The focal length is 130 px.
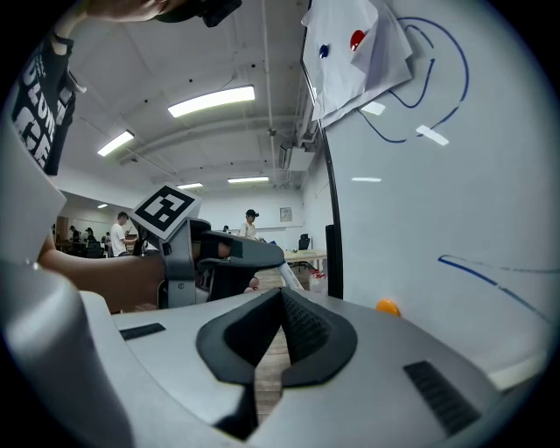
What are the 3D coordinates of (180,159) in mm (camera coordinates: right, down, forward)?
(-2977, -1871, 3102)

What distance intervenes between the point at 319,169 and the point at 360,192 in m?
3.11

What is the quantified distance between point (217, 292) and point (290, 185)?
15.922 ft

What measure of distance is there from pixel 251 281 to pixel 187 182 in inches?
207.26

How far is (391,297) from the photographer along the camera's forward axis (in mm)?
97

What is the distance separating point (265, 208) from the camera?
4.62m

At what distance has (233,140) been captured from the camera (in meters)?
2.76

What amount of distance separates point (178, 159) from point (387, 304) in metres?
4.74

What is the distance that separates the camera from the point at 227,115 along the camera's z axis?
6.848 ft

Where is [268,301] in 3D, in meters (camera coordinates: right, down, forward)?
(-0.010, 0.056, 0.086)

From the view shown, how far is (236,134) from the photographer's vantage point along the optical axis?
8.211 feet

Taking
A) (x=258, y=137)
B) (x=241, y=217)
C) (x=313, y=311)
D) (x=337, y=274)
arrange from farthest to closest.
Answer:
(x=241, y=217) > (x=258, y=137) > (x=337, y=274) > (x=313, y=311)

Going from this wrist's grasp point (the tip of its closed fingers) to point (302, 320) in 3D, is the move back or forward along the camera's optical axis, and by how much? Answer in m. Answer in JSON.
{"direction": "back", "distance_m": 0.032}

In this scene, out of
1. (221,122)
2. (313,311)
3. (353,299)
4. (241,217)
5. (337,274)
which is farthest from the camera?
(241,217)

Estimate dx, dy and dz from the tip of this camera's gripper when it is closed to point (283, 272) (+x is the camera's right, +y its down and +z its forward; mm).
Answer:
(10, 15, 69)

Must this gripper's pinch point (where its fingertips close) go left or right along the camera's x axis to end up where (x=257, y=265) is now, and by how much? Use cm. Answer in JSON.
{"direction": "left", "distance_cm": 2.1}

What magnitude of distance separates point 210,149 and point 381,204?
12.975 ft

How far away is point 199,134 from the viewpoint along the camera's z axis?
2.34 metres

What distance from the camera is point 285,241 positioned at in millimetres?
4663

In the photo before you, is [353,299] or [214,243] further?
[353,299]

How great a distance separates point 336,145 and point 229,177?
4.46 meters

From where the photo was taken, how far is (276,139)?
269.7 cm

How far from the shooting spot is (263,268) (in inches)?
6.14

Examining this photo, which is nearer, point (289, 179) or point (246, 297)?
point (246, 297)

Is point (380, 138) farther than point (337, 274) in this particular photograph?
No

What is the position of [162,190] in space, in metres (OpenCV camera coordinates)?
(-0.144, -0.040, 0.124)

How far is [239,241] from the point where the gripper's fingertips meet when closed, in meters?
0.07
